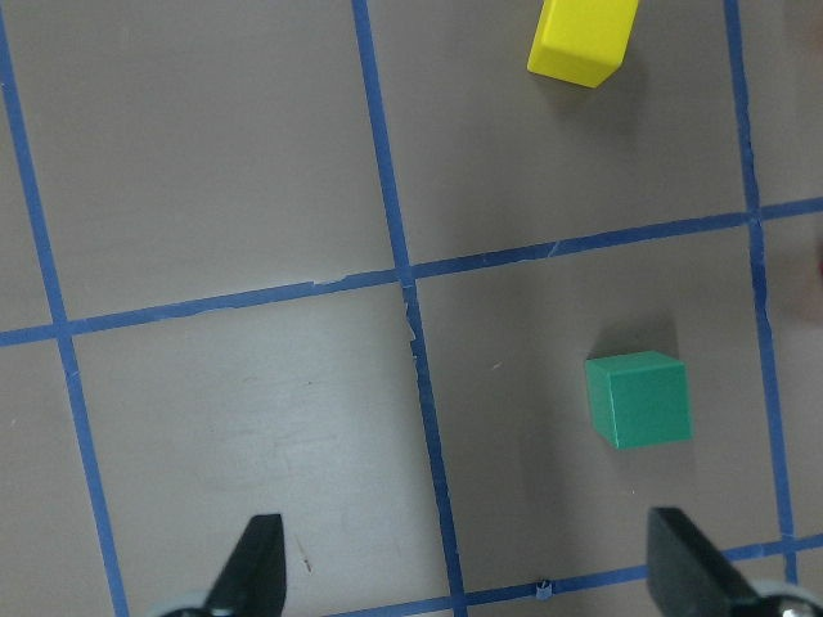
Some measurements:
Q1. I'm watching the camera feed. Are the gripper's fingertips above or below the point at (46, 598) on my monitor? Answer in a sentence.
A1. The gripper's fingertips appear above the point at (46, 598) in the photo.

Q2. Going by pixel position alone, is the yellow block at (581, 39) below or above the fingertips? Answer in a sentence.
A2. The yellow block at (581, 39) appears above the fingertips in the frame.

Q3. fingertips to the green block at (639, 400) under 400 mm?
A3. Yep.

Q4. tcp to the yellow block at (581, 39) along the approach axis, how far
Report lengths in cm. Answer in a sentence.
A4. The gripper's remaining advance to be level with the yellow block at (581, 39) is 20.9 cm.

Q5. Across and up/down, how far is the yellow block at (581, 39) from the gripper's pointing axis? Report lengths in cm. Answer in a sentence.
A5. To center the yellow block at (581, 39) on the tool axis, the gripper moves 8.3 cm to the right and 19.3 cm up.

